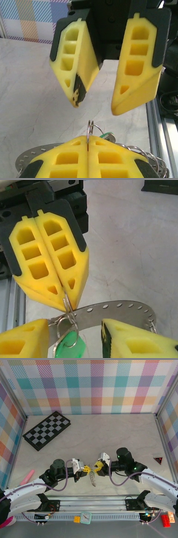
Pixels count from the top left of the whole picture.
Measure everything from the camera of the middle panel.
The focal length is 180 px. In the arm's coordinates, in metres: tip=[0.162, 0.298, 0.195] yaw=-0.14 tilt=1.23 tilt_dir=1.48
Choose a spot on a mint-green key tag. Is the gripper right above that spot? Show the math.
Mint-green key tag: pixel (69, 348)
Spot straight below the gripper: (81, 349)
Error right in the picture ~ -0.007 m
Error up in the picture ~ -0.001 m
Picture right, in the arm's axes = (cos(yaw), sin(yaw)) = (cos(-0.14), sin(-0.14)) = (0.990, -0.140)
Picture up, in the arm's axes = (-sin(yaw), cos(yaw)) = (0.140, 0.990)
Move = error right * picture right + error up * picture up = -0.007 * (0.990, -0.140) + (-0.001) * (0.140, 0.990) = (-0.007, 0.000) m
New position = tip + move = (0.162, 0.298) + (-0.007, 0.000) = (0.155, 0.298) m
Distance to move = sqrt((-0.007)**2 + 0.000**2) = 0.007 m
Lined up (within 0.02 m)? 0.007 < 0.02, so yes
